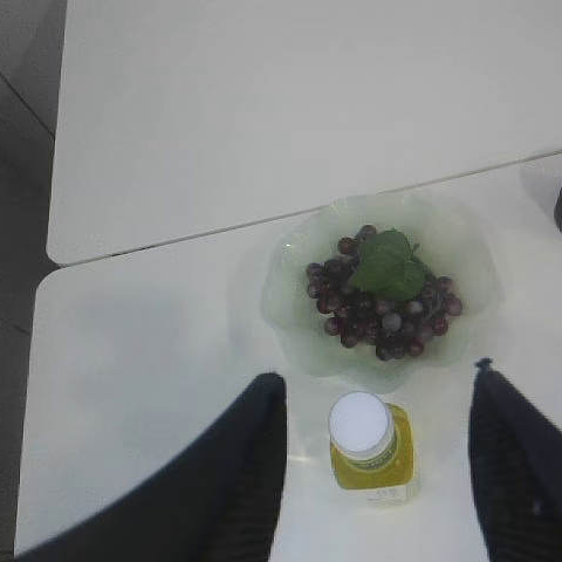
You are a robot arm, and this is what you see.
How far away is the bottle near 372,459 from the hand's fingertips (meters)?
approximately 0.260 meters
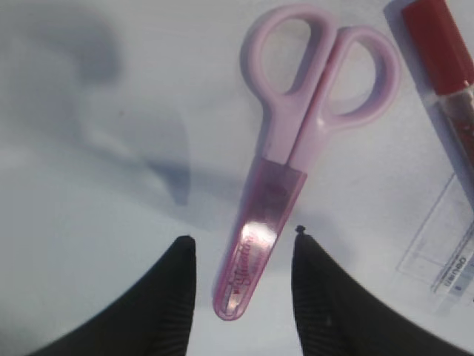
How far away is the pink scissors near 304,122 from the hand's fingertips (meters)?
approximately 0.055 meters
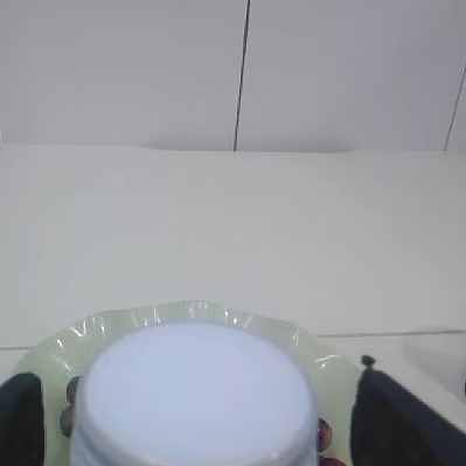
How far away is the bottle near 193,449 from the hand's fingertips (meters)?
approximately 0.039 meters
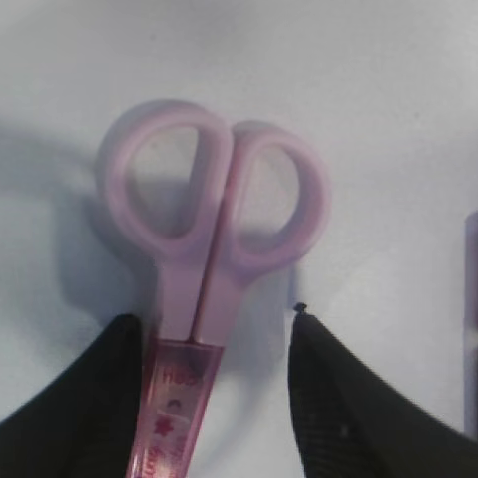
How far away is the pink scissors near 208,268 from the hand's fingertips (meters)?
approximately 0.020 meters
